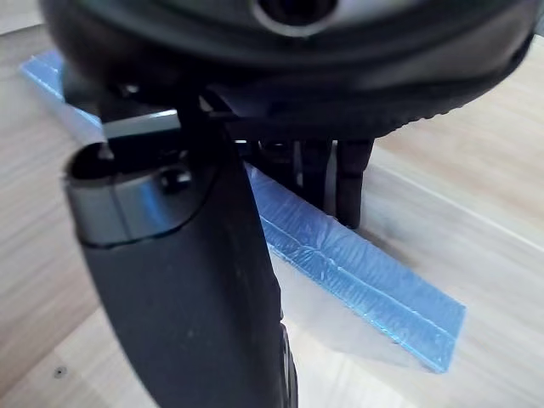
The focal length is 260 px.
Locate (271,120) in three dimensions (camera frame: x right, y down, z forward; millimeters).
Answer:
(-1, -21, 61)

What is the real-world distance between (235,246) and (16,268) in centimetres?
35.4

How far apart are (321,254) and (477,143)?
11.0 centimetres

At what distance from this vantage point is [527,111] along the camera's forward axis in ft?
0.38

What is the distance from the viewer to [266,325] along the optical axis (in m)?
0.07

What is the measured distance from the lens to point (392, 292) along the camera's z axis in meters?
0.10

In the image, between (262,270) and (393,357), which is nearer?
(262,270)

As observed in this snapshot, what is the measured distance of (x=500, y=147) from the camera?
5.22 inches

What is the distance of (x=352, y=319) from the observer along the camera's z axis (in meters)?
0.10

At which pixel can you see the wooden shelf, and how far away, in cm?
(476,170), 14.7 cm

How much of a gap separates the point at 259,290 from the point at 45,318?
0.40 metres

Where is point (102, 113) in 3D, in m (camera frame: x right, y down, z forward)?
(-0.033, -0.018, 0.048)

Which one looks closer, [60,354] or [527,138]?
[527,138]

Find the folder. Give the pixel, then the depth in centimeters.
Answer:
(374, 290), 10.2 centimeters

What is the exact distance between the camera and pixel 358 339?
121mm

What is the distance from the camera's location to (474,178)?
150 millimetres

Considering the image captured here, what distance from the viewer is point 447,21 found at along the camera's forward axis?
39 mm

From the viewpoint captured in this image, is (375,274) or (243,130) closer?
(243,130)

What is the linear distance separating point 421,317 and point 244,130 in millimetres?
95
